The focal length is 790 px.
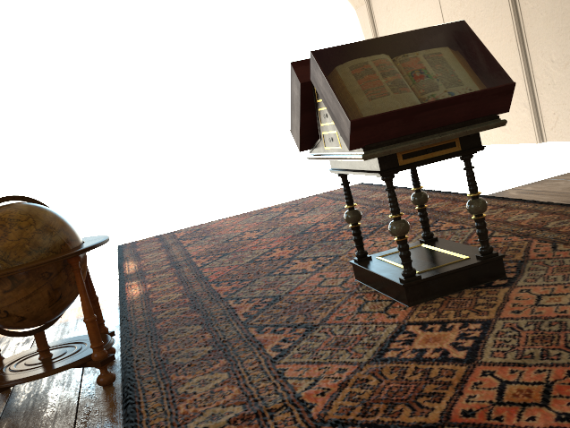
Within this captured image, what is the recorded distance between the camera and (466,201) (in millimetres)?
9831

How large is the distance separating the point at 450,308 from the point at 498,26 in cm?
1111

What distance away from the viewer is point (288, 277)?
7824mm

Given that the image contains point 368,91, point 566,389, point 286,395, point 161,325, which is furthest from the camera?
point 161,325

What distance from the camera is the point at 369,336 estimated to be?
5.23 metres

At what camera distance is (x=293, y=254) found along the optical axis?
29.5 feet

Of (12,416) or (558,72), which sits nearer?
(12,416)

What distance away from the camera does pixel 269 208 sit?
14395 millimetres

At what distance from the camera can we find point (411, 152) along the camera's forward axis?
220 inches

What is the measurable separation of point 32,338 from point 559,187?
20.0 ft

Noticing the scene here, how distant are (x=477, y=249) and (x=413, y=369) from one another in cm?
202

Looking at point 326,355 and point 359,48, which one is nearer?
point 326,355

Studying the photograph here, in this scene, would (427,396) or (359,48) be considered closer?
(427,396)

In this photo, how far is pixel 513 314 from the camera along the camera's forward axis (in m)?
4.90

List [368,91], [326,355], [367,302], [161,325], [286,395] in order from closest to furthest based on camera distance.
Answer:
1. [286,395]
2. [326,355]
3. [368,91]
4. [367,302]
5. [161,325]

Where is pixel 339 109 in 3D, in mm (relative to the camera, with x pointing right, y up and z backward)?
(372, 710, -5371)

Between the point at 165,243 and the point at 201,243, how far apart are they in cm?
111

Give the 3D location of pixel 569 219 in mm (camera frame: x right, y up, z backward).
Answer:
(2671, -57, -7266)

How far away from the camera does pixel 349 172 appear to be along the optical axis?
6.28 meters

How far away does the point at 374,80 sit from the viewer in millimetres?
5484

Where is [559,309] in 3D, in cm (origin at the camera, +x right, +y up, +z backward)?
(169, -59, -478)

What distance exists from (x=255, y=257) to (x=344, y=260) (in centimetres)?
176

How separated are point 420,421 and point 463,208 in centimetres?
593
